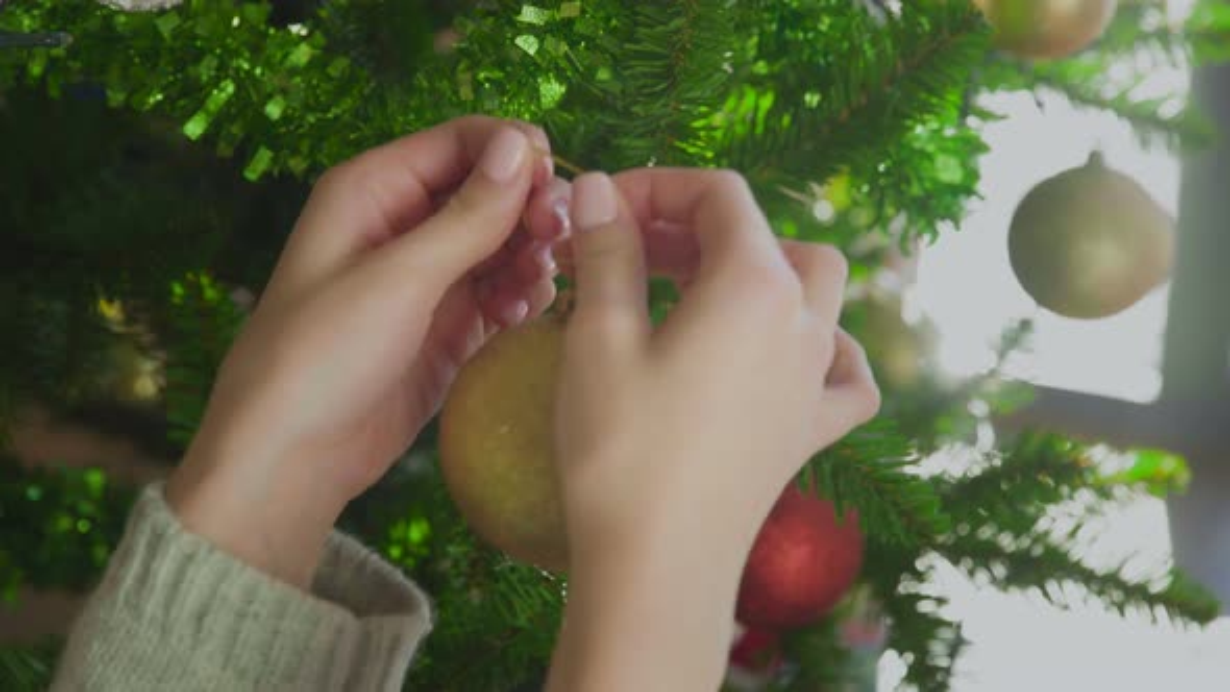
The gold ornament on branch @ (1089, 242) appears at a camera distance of 80.5 cm.
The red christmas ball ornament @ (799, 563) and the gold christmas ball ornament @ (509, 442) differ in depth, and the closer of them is the gold christmas ball ornament.
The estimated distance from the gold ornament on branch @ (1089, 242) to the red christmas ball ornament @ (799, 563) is 17.8 cm.
